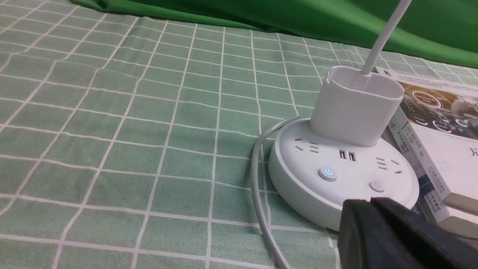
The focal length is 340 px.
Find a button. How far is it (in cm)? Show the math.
Pixel: (327, 174)
Opposite edges: (320, 168), (335, 179)
Span in pixels = sqrt((335 - 320)^2 + (179 - 168)^2) = 19 px
Real span: about 1.5 cm
Depth = focal length * real span / span in pixels = 340 * 1.5 / 19 = 26.8 cm
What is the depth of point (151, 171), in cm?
30.6
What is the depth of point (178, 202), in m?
0.283
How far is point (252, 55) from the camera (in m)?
0.549
